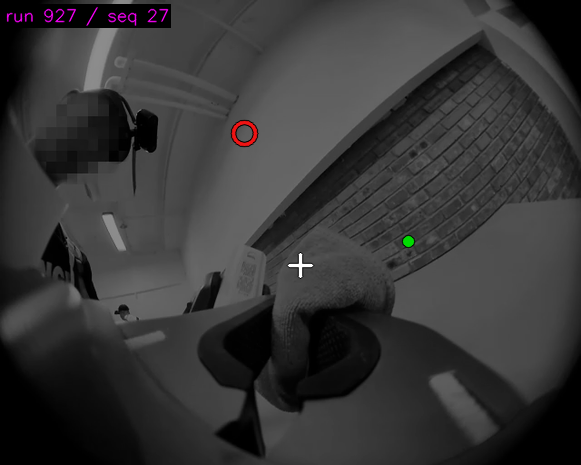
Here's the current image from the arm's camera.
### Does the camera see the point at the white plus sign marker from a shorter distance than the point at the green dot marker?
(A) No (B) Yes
B

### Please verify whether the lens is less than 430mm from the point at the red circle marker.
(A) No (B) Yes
A

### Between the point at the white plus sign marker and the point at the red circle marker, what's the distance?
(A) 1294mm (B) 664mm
A

